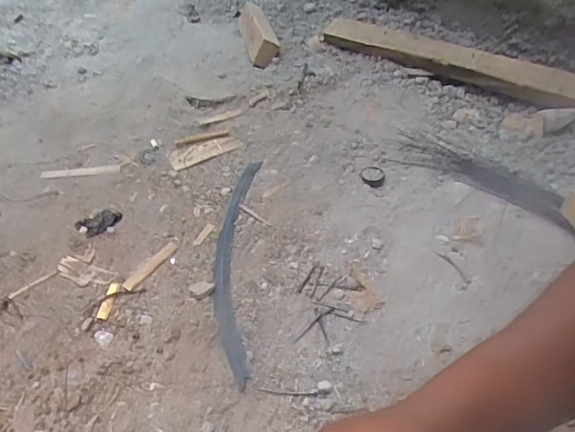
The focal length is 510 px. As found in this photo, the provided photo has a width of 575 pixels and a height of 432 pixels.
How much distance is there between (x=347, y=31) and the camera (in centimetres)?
129.1

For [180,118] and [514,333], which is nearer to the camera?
[514,333]

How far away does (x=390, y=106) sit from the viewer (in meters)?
0.986

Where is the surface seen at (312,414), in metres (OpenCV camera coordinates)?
(0.026, 0.210, 0.536)

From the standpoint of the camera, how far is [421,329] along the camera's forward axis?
598mm

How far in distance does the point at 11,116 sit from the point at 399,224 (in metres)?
0.843

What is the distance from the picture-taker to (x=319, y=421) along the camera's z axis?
53.1 cm

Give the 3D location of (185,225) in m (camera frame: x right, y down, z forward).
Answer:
(-0.155, 0.014, 0.767)

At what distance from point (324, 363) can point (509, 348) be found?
30.6 centimetres

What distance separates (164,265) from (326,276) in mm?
227

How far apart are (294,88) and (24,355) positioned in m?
0.690

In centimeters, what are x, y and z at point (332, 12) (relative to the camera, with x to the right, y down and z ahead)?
(12.6, -57.1, 141.9)

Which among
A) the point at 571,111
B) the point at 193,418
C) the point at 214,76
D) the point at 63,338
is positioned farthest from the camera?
the point at 214,76

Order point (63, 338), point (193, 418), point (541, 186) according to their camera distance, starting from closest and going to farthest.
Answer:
1. point (193, 418)
2. point (63, 338)
3. point (541, 186)

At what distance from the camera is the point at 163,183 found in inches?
33.68

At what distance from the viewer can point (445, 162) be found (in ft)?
2.666

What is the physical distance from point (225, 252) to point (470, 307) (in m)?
0.332

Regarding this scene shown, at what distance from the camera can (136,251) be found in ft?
2.408

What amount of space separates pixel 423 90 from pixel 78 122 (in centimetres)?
70.5

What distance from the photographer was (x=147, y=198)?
0.829 m

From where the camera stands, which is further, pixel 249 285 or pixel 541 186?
pixel 541 186

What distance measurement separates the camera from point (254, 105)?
1.007 metres
